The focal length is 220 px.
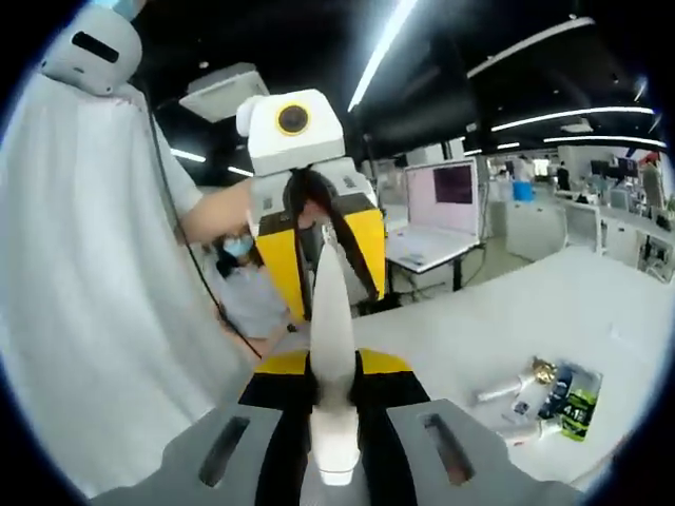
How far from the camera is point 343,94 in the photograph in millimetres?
2873

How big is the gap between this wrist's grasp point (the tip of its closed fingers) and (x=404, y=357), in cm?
33.1

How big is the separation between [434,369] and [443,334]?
0.110m

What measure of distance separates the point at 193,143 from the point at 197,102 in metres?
1.879

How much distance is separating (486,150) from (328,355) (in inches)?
221.61

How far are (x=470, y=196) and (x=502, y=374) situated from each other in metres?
0.486

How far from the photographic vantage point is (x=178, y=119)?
2.331 meters

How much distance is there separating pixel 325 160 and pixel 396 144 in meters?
0.670

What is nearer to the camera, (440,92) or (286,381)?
(286,381)

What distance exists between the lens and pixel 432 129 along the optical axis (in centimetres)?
49.5

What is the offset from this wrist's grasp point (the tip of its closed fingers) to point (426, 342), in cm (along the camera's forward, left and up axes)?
(29.3, -18.5, -13.3)

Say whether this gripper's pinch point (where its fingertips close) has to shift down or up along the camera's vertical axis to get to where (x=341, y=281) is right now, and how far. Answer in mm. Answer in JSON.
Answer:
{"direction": "up", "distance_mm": 41}

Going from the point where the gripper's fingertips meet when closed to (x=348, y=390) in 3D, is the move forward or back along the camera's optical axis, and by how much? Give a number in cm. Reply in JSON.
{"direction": "back", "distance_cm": 4.0}

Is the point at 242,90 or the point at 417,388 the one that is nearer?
the point at 417,388

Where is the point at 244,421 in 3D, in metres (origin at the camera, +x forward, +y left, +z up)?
(0.049, 0.027, -0.051)

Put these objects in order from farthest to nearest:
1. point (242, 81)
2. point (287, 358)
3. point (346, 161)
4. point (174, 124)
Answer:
point (174, 124) → point (242, 81) → point (346, 161) → point (287, 358)

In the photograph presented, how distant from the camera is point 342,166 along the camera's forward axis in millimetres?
170

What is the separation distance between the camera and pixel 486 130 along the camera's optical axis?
3.616 m

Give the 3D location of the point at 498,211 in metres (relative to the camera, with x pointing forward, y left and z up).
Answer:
(2.733, -2.537, 0.653)

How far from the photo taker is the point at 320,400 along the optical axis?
0.087 metres

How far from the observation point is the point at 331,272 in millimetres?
113

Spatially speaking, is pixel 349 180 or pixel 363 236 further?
pixel 349 180

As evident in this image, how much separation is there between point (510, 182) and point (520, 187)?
0.682 feet

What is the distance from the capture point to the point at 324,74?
2305 mm

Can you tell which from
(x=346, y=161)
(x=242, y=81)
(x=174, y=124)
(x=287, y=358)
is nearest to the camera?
(x=287, y=358)

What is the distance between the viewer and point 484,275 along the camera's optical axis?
2048 mm

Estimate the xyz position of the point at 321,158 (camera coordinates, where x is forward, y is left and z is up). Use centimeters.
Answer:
(17.1, 1.1, 7.8)
